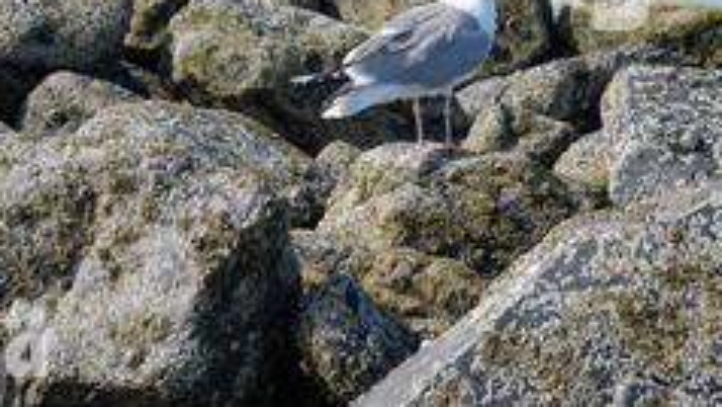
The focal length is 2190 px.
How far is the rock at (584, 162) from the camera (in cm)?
828.1
